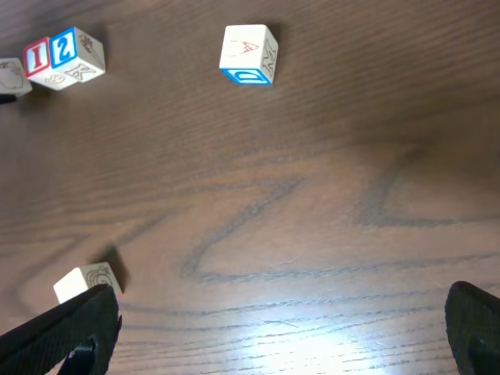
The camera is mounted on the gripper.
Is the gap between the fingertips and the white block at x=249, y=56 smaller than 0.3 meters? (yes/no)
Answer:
yes
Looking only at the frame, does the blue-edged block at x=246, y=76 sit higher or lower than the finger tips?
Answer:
In the frame, the blue-edged block at x=246, y=76 appears higher than the finger tips.
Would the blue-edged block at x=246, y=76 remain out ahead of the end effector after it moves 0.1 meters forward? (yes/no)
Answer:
yes
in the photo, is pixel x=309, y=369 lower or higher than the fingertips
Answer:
Pixel x=309, y=369 is lower in the photo.
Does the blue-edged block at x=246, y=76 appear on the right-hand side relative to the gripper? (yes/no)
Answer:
no
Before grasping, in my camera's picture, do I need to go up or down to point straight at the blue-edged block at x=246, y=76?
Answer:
It's up.
